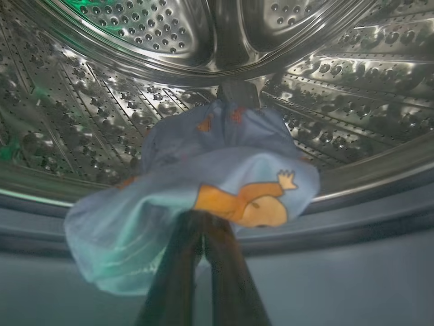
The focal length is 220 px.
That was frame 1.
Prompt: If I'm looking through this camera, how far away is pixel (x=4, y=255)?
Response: Approximately 105 mm.

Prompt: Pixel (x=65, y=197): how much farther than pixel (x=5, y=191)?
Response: Approximately 25 mm.

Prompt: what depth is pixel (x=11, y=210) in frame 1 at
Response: Approximately 119 mm.

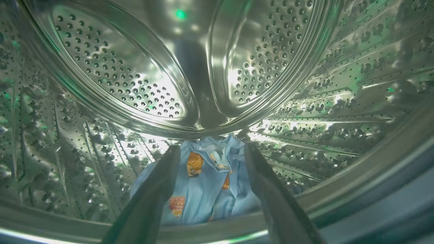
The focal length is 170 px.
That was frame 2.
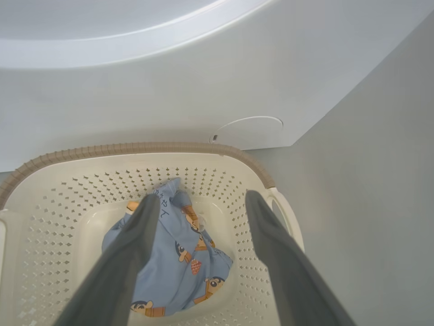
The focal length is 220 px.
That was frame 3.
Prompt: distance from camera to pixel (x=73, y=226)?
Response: Approximately 302 mm.

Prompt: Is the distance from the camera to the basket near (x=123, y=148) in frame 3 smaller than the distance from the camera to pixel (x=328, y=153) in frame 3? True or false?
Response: True.

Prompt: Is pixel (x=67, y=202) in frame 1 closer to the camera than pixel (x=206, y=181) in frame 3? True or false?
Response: True.

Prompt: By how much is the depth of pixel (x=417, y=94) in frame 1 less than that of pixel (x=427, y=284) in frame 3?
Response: 145 mm.

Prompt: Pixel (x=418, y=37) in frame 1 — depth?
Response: Approximately 203 mm.

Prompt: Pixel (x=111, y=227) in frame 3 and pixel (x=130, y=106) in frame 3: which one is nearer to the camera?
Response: Pixel (x=130, y=106) in frame 3.

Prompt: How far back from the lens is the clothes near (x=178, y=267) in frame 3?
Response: Approximately 271 mm.

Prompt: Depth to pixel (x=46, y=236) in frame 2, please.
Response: Approximately 120 mm.

